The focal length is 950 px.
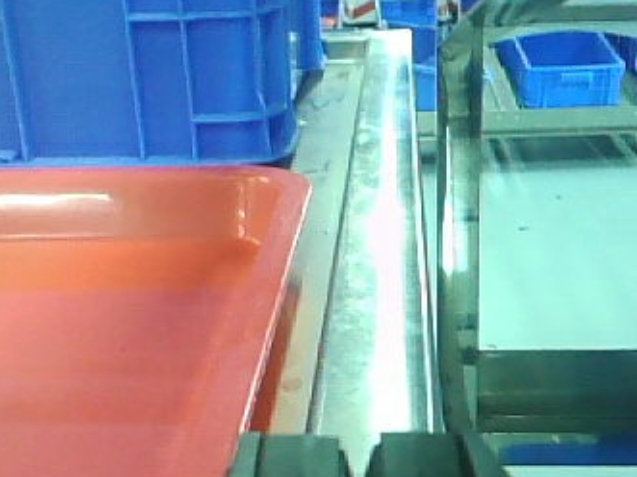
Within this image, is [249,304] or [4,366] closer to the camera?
[249,304]

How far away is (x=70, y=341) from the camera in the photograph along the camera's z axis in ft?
1.124

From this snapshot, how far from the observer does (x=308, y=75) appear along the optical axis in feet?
2.568

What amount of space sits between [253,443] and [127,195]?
0.327 meters

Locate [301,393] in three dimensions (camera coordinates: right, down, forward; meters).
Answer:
(-0.005, 0.047, 0.287)

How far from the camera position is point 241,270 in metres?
0.394

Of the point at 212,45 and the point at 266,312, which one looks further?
the point at 212,45

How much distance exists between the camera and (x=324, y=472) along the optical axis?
0.102m

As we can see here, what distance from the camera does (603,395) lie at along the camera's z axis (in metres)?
0.939

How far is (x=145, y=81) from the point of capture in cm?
51.1

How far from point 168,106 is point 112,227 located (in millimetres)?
110

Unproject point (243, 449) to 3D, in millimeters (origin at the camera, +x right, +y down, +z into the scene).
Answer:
(-9, 25, 114)

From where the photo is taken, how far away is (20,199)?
1.418 ft

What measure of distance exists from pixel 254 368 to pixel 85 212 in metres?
0.197

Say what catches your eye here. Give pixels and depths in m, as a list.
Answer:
- red tray [93, 320]: 0.358 m

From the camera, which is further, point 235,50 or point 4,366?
point 235,50

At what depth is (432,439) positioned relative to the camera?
109mm

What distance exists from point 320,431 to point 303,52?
0.516 metres
